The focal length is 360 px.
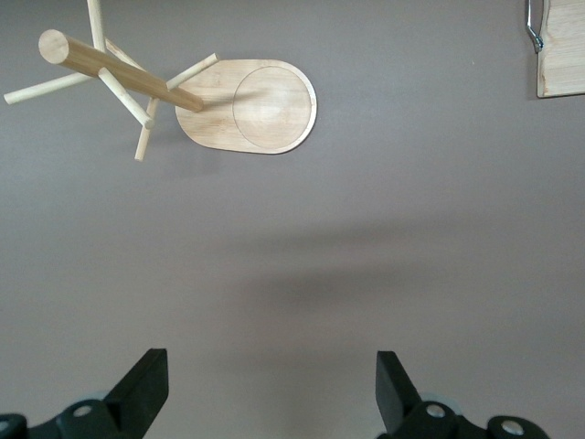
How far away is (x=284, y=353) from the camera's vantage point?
60.8 cm

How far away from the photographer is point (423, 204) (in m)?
0.54

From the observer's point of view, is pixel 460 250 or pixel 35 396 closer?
pixel 460 250

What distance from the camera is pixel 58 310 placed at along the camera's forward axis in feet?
2.10

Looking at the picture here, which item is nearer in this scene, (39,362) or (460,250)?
(460,250)

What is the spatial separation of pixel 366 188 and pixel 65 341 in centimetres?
61.1

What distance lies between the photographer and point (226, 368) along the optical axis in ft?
2.05

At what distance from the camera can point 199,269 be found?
0.60 meters

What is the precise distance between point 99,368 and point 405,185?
2.087 feet

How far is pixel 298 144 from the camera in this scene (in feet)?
1.75

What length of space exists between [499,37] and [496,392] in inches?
21.62

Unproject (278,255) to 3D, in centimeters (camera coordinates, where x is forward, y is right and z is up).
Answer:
(57.9, -2.8, -5.2)

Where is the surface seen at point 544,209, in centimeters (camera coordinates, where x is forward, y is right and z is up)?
(52.3, 37.1, 2.0)

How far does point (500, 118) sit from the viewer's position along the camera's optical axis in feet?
1.66

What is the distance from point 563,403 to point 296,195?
549 mm

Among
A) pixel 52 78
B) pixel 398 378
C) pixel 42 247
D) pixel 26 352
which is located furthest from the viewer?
pixel 26 352

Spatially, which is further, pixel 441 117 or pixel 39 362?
pixel 39 362

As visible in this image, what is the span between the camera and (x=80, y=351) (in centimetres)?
65.2

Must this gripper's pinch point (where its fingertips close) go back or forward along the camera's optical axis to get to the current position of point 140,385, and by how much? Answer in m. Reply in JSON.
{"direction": "back", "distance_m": 0.041}

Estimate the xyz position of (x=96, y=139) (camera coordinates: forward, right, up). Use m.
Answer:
(0.577, -0.326, 0.138)

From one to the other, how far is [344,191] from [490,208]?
22.1 centimetres

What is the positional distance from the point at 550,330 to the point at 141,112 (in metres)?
0.65

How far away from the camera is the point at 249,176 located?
0.56m

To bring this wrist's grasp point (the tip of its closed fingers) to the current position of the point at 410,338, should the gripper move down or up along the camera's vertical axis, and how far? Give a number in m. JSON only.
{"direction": "down", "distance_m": 0.127}

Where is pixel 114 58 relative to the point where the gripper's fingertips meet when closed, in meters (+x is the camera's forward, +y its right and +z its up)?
(0.156, -0.155, 0.212)

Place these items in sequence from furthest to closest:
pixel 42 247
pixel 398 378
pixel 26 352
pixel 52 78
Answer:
pixel 26 352, pixel 42 247, pixel 52 78, pixel 398 378

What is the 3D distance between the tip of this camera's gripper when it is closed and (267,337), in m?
0.46
